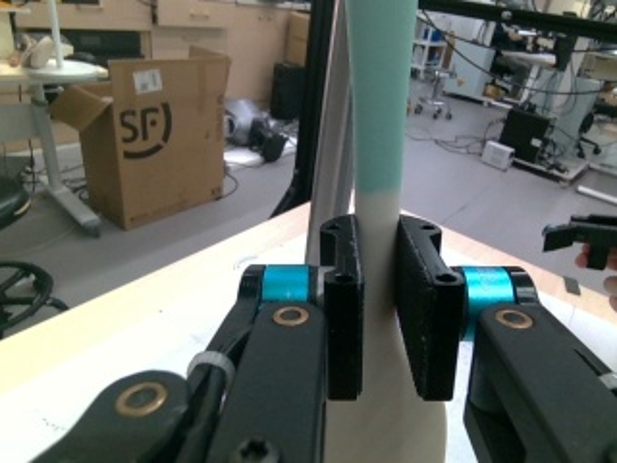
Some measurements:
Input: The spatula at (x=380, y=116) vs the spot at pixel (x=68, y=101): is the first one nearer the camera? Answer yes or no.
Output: Yes
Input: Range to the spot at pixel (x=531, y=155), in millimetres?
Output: 3031
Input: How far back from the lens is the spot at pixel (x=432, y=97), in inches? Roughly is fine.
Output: 183
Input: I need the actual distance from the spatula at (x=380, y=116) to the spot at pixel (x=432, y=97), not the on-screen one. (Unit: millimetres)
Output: 5006
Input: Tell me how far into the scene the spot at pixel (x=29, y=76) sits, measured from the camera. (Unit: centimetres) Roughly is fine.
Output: 127
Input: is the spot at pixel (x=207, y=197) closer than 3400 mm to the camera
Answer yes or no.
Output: Yes
